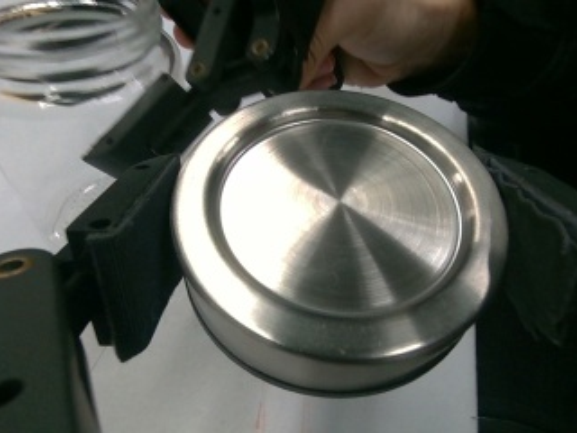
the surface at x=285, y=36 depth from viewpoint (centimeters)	15.0
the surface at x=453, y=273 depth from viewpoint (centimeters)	7.6
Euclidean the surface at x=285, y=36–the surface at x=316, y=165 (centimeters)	8.4
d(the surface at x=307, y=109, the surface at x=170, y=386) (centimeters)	17.1
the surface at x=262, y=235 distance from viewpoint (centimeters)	8.0
